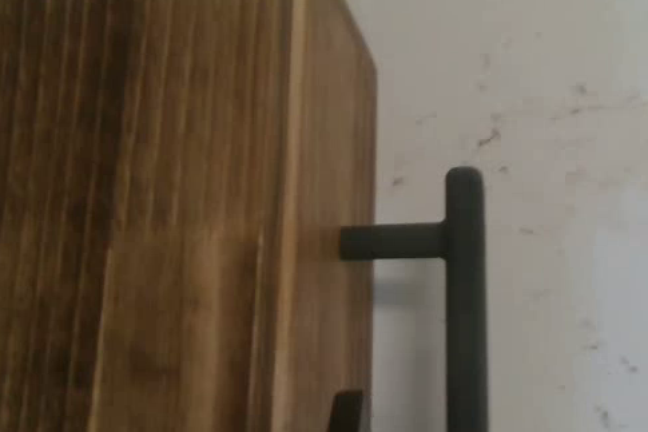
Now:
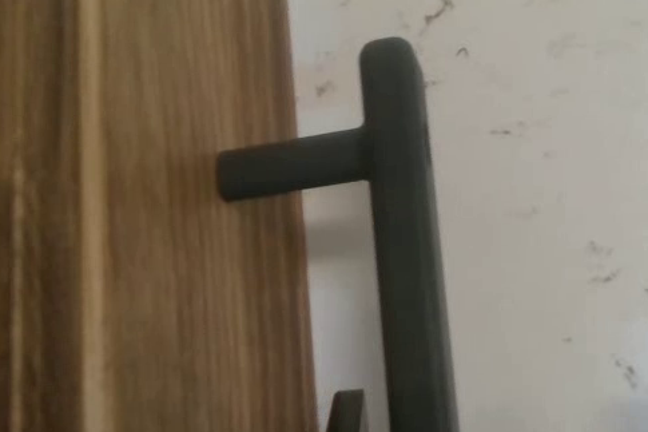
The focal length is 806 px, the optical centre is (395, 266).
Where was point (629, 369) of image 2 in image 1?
[605, 414]
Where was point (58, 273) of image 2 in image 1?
[272, 298]
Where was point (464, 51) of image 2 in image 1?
[504, 169]
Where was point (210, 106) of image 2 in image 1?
[340, 195]
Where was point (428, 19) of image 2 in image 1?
[480, 143]
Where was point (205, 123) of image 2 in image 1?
[337, 207]
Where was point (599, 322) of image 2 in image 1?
[585, 378]
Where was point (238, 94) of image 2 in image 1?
[352, 186]
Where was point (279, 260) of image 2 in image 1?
[361, 305]
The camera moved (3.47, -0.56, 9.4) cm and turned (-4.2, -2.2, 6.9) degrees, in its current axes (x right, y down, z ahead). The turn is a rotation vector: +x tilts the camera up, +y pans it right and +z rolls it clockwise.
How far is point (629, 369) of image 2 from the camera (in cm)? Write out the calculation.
Match in image 1: (605, 414)
Lens distortion: small
Corrected for the turn = (605, 414) rotated by (4.2, 2.2, -6.9) degrees = (649, 327)
Shift in y = 327 - 369 = -42 px
Pixels from centre = 327 - 266 = 61 px
Depth = (focal length * move down - pixels from centre * move ahead) / shift = (806 * (-0.56) - 61 * 9.4) / (-42) = (-451.36 - 573.4) / (-42) = -1024.76 / (-42) = 24.4 cm
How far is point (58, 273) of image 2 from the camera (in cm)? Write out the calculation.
Match in image 1: (272, 298)
Lens distortion: small
Corrected for the turn = (272, 298) rotated by (4.2, 2.2, -6.9) degrees = (305, 252)
Shift in x = 305 - 58 = 247 px
Pixels from centre = 305 - 395 = -90 px
Depth = (focal length * move right - pixels from centre * move ahead) / shift = (806 * 3.47 - (-90) * 9.4) / 247 = (2796.82 - (-846)) / 247 = 3642.82 / 247 = 14.7 cm
